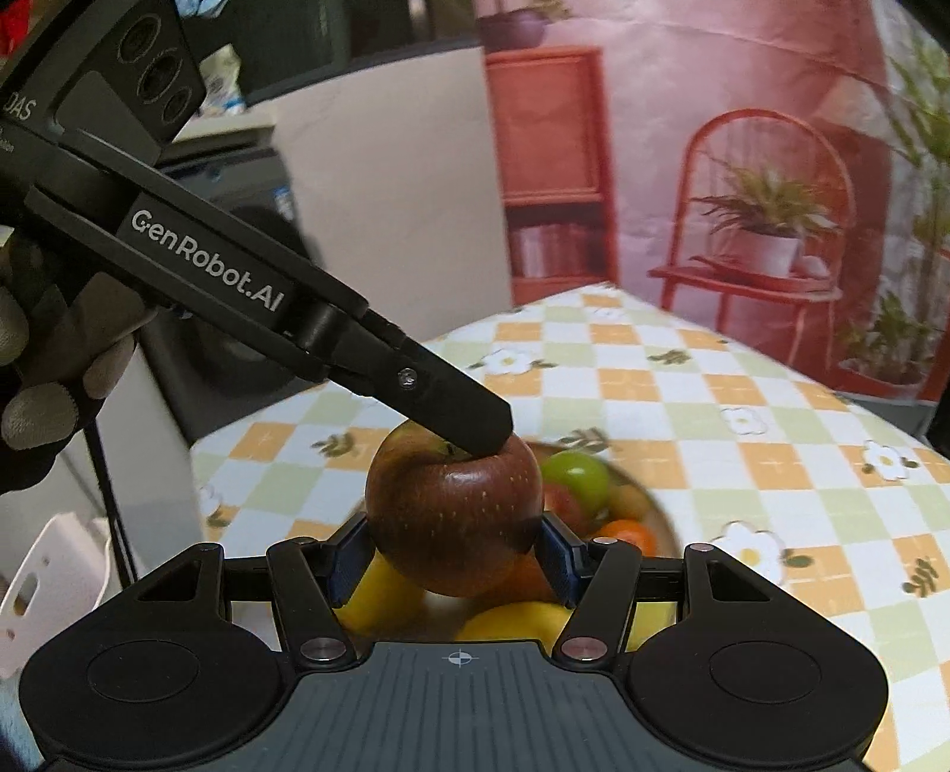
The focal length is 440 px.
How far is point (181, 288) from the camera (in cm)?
6.8
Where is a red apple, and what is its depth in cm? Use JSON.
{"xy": [453, 521], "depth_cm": 11.5}
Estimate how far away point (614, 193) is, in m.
0.69
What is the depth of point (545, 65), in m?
0.58
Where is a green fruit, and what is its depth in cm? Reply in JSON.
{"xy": [585, 475], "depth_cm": 24.1}
